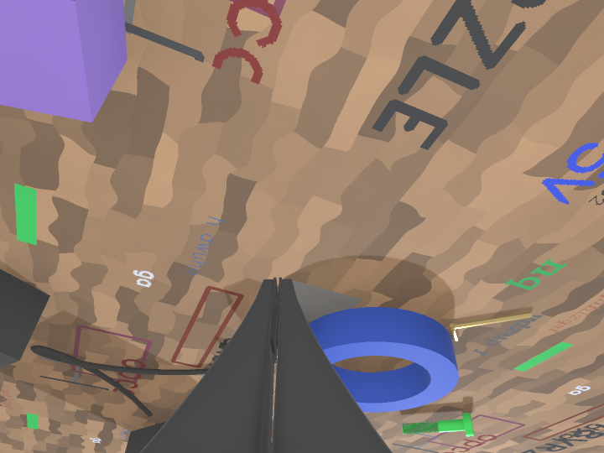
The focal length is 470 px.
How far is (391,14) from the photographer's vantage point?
161 millimetres

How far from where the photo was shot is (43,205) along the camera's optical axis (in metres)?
0.239

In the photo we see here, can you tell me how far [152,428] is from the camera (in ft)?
1.558

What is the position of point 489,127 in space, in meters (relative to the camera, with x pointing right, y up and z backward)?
(0.076, 0.040, -0.193)

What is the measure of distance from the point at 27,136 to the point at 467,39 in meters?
0.185

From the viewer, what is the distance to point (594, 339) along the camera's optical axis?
31.5 centimetres

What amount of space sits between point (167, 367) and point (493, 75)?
1.038 ft

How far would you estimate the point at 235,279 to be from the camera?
0.923ft

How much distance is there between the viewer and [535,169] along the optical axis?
20.9cm

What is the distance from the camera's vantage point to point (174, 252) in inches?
10.40

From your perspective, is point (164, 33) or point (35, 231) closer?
point (164, 33)

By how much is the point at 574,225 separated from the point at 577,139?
56 millimetres

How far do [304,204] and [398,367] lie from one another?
18.8 centimetres

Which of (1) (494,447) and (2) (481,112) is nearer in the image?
(2) (481,112)

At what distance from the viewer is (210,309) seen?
0.307 m

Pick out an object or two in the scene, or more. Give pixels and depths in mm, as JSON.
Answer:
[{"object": "block", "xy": [60, 54], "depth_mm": 134}, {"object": "bolt", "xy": [441, 426], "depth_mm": 415}, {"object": "hex key", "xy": [486, 322], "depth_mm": 300}]

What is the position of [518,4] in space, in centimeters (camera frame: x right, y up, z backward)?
(7.1, 7.3, -15.6)

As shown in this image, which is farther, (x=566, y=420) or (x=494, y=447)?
(x=494, y=447)
